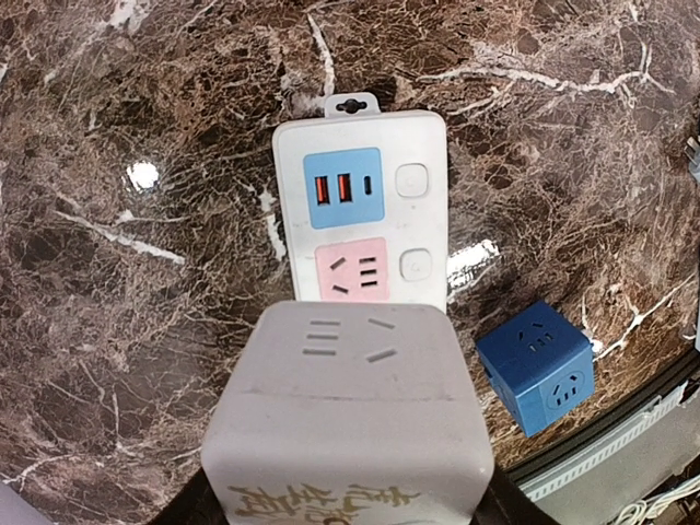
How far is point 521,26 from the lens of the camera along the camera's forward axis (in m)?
0.169

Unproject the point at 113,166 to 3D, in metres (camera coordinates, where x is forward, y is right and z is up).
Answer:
(0.169, -0.120, 0.051)

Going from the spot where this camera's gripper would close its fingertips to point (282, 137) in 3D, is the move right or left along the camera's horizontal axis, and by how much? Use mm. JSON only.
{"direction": "left", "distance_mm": 27}

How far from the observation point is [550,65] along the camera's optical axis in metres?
0.180

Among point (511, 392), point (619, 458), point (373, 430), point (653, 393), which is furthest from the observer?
point (619, 458)

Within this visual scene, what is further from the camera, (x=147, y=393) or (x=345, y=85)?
(x=147, y=393)

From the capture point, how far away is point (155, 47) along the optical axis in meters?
0.150

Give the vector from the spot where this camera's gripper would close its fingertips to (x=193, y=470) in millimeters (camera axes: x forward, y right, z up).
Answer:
(168, -124, -116)

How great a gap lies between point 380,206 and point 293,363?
0.105m

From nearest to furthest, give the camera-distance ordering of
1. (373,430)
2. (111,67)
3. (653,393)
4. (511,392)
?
(373,430) → (111,67) → (511,392) → (653,393)

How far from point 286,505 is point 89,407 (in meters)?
0.248

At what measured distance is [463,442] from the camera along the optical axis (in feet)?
0.194

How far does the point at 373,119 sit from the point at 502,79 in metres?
0.092

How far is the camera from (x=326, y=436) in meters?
0.061

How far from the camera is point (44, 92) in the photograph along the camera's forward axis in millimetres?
145

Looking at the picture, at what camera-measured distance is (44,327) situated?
0.196 metres

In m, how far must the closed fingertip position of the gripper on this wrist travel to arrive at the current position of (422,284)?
0.111

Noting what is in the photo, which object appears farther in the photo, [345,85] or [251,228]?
[251,228]

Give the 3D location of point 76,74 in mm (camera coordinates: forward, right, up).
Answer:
(146, -140, 100)

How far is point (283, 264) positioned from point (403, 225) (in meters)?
0.070

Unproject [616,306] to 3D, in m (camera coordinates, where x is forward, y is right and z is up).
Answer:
(0.262, 0.238, -0.037)

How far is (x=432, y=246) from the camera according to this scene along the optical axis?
17.9 cm

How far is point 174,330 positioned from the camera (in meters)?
0.211

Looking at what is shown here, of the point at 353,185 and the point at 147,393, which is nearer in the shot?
the point at 353,185

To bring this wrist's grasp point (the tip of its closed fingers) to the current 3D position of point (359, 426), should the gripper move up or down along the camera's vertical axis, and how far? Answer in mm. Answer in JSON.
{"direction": "up", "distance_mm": 25}

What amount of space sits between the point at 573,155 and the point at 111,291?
0.986 ft

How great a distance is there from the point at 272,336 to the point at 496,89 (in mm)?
181
